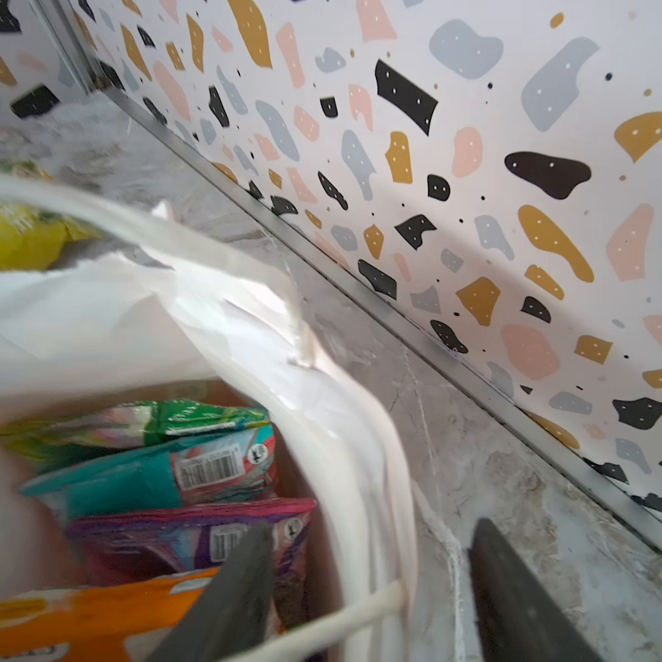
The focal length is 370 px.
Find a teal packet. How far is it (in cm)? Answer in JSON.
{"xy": [206, 467], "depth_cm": 21.5}
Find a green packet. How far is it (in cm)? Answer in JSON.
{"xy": [58, 442], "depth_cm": 19.6}
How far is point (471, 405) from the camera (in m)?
0.37
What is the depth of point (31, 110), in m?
0.53
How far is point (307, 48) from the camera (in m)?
0.29
